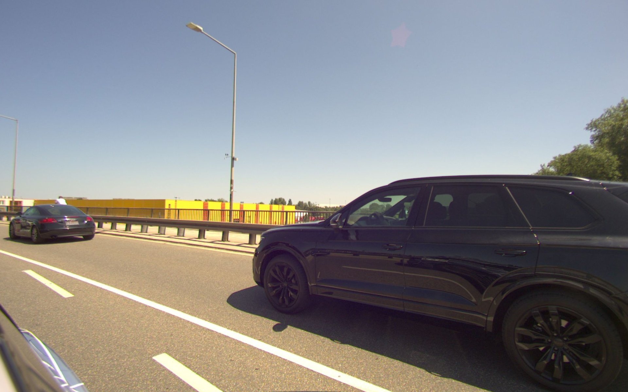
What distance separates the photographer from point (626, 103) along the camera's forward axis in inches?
2508

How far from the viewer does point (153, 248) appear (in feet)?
33.9

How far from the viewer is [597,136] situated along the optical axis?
240 ft

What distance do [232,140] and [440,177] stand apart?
526 inches

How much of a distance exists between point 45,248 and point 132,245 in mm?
2531

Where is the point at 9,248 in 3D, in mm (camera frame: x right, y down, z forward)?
(-9557, 1649, 10421)

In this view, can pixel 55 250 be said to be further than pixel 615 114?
No

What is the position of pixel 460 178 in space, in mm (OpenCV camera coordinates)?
(1499, -158, 3241)

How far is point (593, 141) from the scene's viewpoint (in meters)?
74.4

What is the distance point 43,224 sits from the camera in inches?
422

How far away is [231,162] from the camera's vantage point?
1546cm

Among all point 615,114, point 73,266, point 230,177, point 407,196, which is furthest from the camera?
point 615,114

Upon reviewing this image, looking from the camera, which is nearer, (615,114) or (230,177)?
(230,177)

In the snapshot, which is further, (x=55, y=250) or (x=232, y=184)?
(x=232, y=184)

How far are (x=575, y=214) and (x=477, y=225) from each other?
0.69m

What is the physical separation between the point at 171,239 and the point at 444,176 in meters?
11.1

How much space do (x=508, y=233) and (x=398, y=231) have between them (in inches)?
38.0

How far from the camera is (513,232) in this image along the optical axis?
2638mm

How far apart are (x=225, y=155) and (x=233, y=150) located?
0.49m

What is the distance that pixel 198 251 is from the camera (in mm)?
9612

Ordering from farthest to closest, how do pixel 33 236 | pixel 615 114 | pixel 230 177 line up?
pixel 615 114
pixel 230 177
pixel 33 236

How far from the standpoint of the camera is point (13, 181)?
28629mm

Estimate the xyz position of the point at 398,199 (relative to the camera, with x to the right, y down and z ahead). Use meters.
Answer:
(0.96, 0.05, 3.51)
